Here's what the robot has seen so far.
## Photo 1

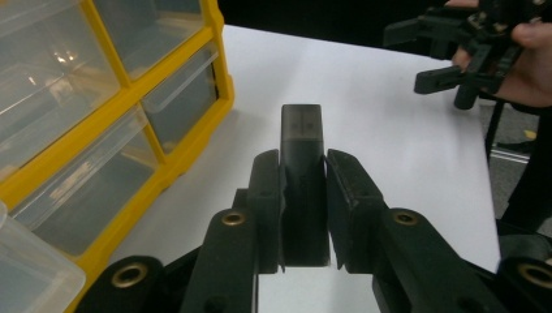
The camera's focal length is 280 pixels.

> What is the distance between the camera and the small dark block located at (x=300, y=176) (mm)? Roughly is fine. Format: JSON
{"value_mm": 94}
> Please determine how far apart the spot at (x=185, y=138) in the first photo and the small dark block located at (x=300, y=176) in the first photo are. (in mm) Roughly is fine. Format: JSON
{"value_mm": 255}
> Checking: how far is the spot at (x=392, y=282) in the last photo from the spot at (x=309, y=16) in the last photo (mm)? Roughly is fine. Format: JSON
{"value_mm": 650}
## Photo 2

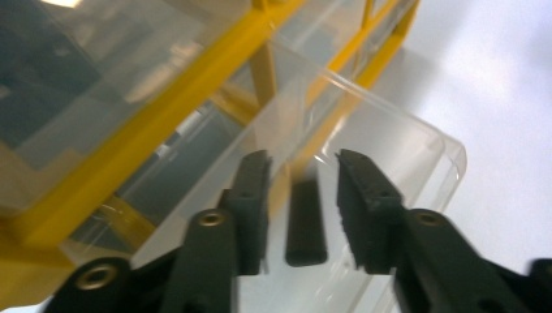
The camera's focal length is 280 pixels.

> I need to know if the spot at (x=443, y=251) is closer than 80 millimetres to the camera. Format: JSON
{"value": true}
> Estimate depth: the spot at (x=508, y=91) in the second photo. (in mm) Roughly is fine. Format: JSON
{"value_mm": 347}
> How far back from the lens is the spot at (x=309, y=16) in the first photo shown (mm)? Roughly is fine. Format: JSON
{"value_mm": 619}
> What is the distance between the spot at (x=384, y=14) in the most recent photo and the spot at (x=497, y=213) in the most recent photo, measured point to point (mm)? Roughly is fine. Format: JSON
{"value_mm": 229}
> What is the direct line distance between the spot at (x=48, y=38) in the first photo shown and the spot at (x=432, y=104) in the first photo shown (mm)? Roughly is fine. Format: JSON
{"value_mm": 427}
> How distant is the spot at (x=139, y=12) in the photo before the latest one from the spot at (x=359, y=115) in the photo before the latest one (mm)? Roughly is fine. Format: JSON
{"value_mm": 284}
